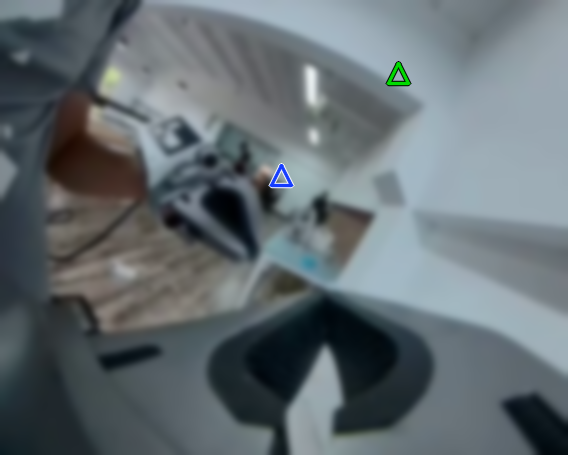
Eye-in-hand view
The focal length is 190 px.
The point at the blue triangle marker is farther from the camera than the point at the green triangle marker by four hundred twenty-four centimetres.
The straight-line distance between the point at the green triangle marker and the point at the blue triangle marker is four hundred thirty-two centimetres.
